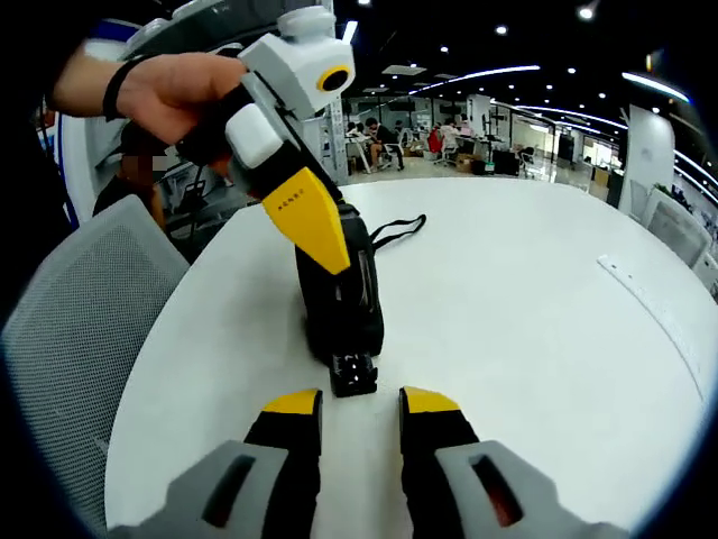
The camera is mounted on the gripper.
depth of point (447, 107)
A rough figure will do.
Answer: The depth is 451 cm.
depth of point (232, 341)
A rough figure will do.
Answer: The depth is 18 cm.
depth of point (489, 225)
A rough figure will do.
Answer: The depth is 32 cm.
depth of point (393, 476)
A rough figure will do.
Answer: The depth is 9 cm.
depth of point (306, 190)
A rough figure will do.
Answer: The depth is 9 cm.
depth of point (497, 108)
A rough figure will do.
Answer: The depth is 379 cm.
